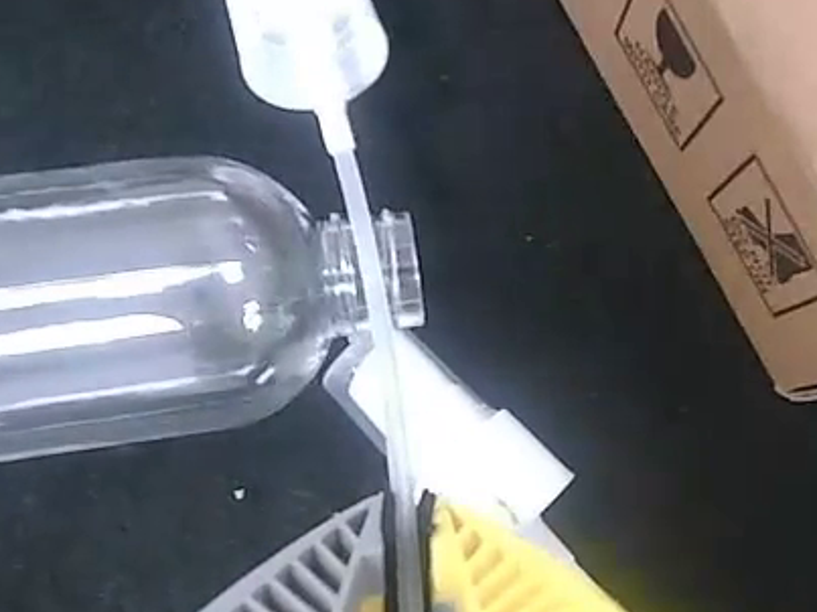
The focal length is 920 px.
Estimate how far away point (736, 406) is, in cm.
16.8
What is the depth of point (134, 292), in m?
0.133
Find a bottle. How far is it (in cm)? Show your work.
Position in the image: (138, 300)
Endpoints: (90, 166), (124, 442)
Size in the image = √((124 − 90)² + (442 − 166)²) = 278 px
Real size ≈ 4.2 cm
Distance from the camera = focal length × real size ÷ size in the image = 920 × 4.2 ÷ 278 = 13.9 cm
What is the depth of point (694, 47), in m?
0.134
